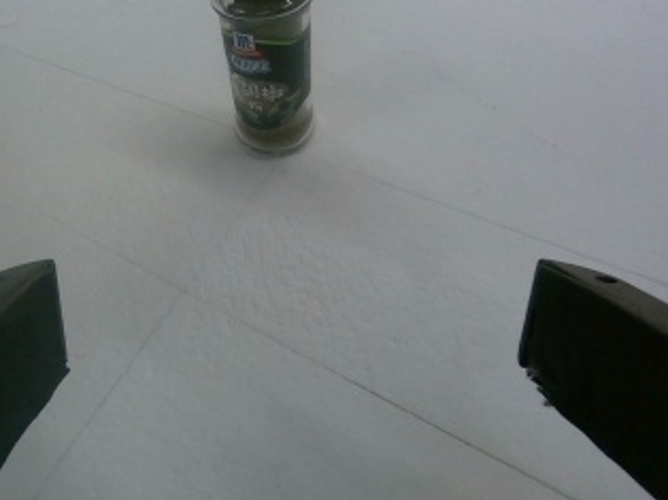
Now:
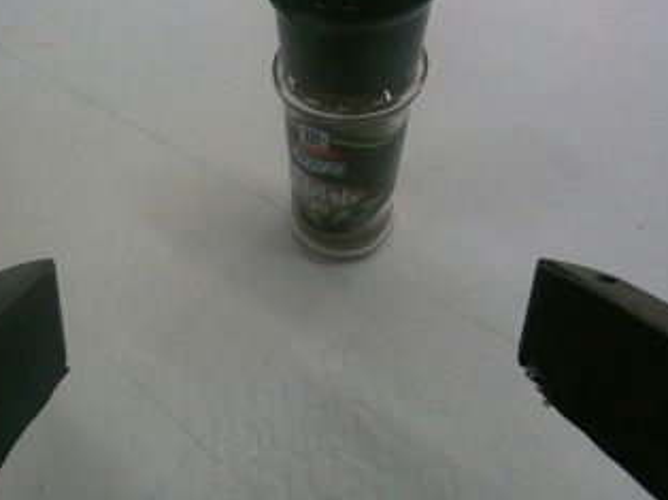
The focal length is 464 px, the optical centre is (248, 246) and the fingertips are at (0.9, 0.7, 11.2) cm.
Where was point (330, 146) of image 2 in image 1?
[256, 46]
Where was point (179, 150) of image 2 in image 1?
[139, 94]
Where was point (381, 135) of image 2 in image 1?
[293, 33]
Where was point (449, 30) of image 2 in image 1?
out of view
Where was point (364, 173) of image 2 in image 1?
[285, 68]
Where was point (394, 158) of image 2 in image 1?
[306, 57]
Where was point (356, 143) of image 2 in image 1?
[275, 41]
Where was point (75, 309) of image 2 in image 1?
[69, 217]
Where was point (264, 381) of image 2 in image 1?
[231, 244]
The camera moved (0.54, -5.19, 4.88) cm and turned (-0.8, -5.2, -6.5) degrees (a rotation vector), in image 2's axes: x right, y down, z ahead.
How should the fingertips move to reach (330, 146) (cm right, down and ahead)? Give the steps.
Same point in image 1: (256, 46)
Lens distortion: small
With the camera's turn undone = (256, 46) rotated by (0.8, 5.2, 6.5) degrees = (322, 41)
Disparity in y = 41 - 146 = -105 px
Pixels from centre = 41 - 246 = -205 px
Depth = (focal length * move down - pixels from centre * move ahead) / disparity = (464 * (-5.19) - (-205) * 4.88) / (-105) = (-2408.16 - (-1000.4)) / (-105) = -1407.76 / (-105) = 13.4 cm
Right of the camera = (x - centre x) * depth / focal length = (330 - 248) * 13.4 / 464 = 2.4 cm
Down from the camera = (y - centre y) * depth / focal length = (146 - 246) * 13.4 / 464 = -2.9 cm
From the fingertips = (right, down, depth) - fingertips = (2.4, -2.9, 13.4) - (0.9, 0.7, 11.2) = (1.5, -3.6, 2.2) cm
Is that point where the fingertips would close? no
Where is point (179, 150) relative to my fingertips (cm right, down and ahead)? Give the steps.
Same point in image 1: (139, 94)
Lens distortion: small
With the camera's turn undone = (139, 94) rotated by (0.8, 5.2, 6.5) degrees = (200, 80)
Disparity in y = 80 - 150 = -70 px
Pixels from centre = 80 - 246 = -166 px
Depth = (focal length * move down - pixels from centre * move ahead) / disparity = (464 * (-5.19) - (-166) * 4.88) / (-70) = (-2408.16 - (-810.08)) / (-70) = -1598.08 / (-70) = 22.8 cm
Right of the camera = (x - centre x) * depth / focal length = (179 - 248) * 22.8 / 464 = -3.4 cm
Down from the camera = (y - centre y) * depth / focal length = (150 - 246) * 22.8 / 464 = -4.7 cm
From the fingertips = (right, down, depth) - fingertips = (-3.4, -4.7, 22.8) - (0.9, 0.7, 11.2) = (-4.3, -5.4, 11.6) cm
Is that point where the fingertips would close? no
